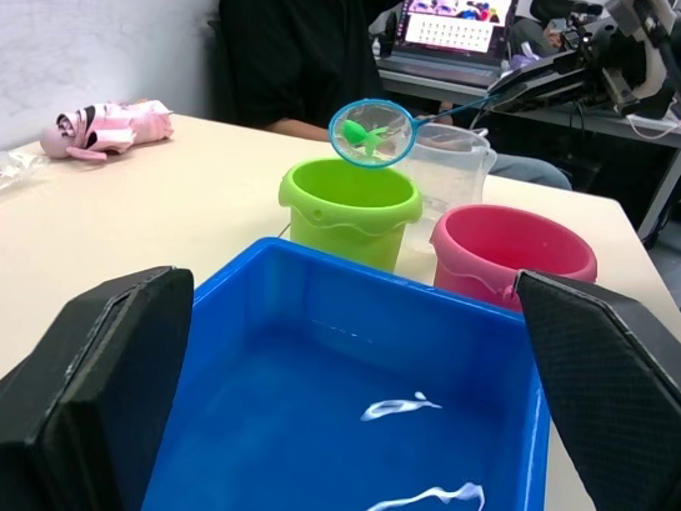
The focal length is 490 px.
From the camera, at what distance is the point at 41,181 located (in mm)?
571

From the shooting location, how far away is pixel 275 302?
0.34 meters

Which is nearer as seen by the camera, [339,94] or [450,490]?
[450,490]

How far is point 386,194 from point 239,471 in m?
0.25

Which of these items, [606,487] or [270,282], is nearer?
[606,487]

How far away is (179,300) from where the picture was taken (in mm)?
91

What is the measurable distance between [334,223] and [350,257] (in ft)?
0.11

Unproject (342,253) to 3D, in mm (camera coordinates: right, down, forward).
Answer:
(1, -2, 375)

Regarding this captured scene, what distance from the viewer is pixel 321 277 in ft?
1.06

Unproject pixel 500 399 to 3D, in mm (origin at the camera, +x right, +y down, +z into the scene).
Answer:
(97, 88, 298)

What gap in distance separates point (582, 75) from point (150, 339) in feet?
1.23

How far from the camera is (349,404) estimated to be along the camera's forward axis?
11.98 inches

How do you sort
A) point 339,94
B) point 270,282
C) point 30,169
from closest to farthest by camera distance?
1. point 270,282
2. point 30,169
3. point 339,94

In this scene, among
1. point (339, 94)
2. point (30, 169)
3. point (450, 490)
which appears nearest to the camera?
point (450, 490)

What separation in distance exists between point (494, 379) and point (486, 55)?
4.470ft

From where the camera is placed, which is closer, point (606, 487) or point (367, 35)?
point (606, 487)

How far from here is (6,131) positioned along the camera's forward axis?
0.65 metres

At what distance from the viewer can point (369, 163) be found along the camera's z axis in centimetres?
40.6

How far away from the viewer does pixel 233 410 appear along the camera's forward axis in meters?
0.29

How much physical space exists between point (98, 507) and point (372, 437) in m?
0.23

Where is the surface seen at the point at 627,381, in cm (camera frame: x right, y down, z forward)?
(3.9, 1.7, 6.6)

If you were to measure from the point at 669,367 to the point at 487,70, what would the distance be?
1.48 meters

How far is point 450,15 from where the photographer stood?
144.0cm
